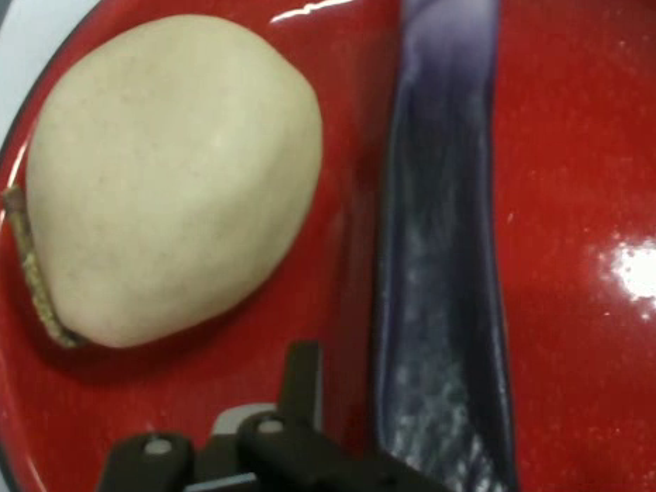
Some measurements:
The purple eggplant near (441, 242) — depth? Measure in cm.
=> 22.0 centimetres.
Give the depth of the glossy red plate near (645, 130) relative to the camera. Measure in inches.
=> 10.2 inches.
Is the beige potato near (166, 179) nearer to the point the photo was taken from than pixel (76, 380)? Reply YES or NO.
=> YES.
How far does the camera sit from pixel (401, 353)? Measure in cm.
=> 20.9 centimetres.
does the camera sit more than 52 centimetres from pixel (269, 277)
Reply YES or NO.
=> NO.
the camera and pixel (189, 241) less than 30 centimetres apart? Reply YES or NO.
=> YES.
